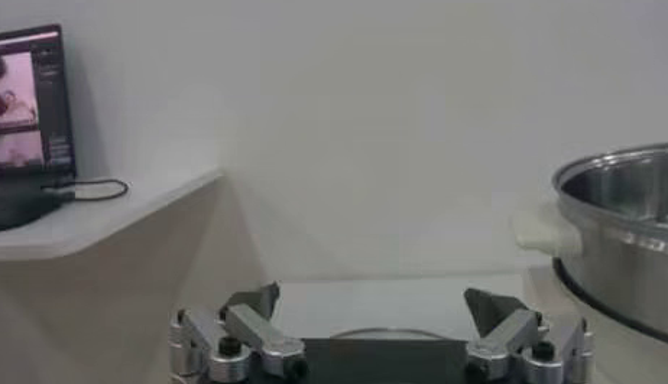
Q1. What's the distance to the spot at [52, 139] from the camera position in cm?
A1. around 81.8 cm

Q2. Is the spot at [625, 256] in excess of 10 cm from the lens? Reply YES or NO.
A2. YES

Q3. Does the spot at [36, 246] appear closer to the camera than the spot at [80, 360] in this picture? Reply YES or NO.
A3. YES

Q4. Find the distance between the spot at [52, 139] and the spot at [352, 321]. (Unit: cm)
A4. around 58.9 cm

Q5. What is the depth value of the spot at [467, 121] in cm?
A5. around 68.2 cm

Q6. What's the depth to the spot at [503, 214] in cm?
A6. around 70.2 cm

